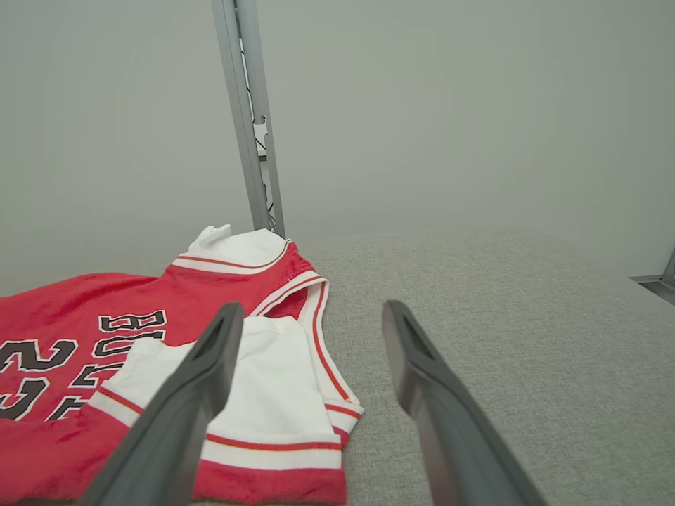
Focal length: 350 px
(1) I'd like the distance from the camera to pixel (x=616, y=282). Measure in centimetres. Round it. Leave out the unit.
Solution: 36
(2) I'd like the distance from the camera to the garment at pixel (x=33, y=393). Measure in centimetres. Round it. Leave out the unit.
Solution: 22
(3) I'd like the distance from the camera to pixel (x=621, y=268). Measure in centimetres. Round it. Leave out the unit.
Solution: 89
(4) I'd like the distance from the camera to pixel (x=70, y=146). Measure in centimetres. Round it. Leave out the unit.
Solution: 66
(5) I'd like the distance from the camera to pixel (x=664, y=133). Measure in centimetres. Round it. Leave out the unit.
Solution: 75
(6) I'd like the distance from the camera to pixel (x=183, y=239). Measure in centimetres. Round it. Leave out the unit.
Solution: 76
